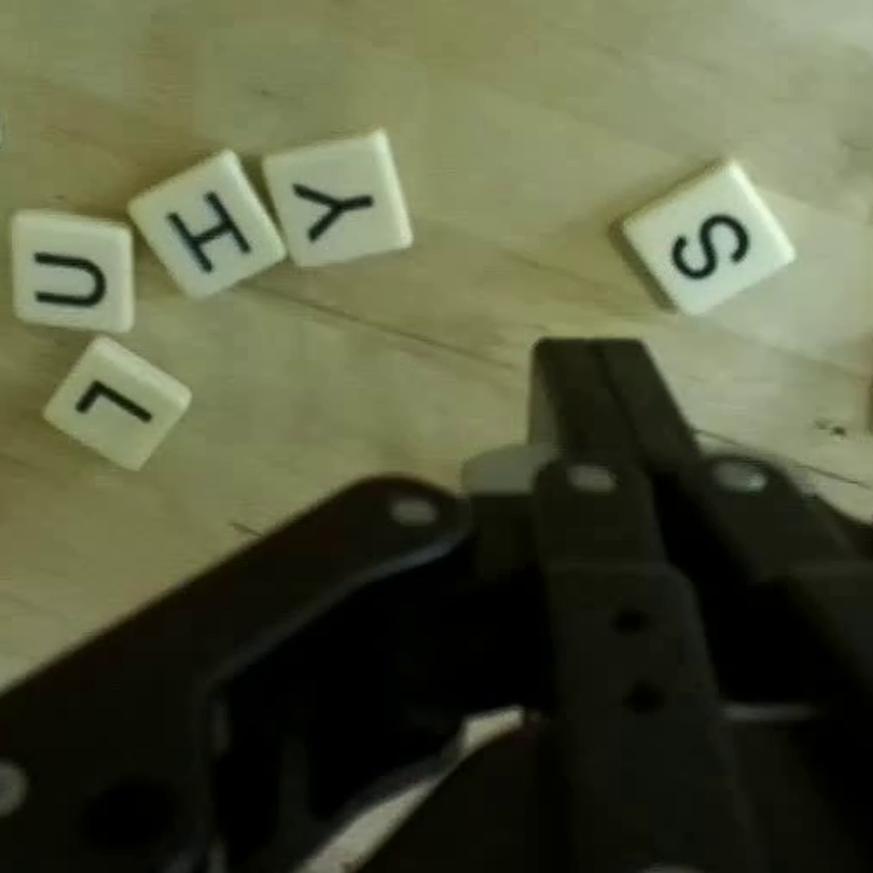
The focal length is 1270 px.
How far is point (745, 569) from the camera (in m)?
0.111
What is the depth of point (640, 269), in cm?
19.5
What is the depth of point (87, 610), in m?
0.240
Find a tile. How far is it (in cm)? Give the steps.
Location: (711, 241)
Edge pixels: (650, 274), (766, 208)
Size in pixels = sqrt((766 - 650)^2 + (274 - 208)^2) = 133 px
True size: about 1.9 cm
Distance = focal length * true size / size in pixels = 1270 * 1.9 / 133 = 18.1 cm
